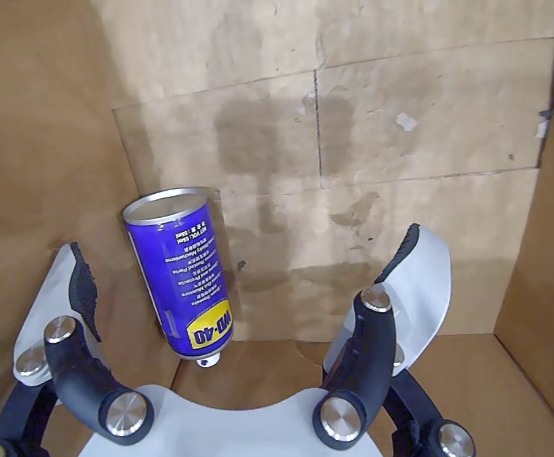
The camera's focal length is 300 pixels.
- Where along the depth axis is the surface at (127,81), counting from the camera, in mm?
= 147
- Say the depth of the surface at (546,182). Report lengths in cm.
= 16.2
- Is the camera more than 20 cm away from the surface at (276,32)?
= no
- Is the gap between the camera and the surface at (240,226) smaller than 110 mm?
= no
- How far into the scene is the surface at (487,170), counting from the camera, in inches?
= 6.4
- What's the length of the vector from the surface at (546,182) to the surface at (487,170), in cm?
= 3.3
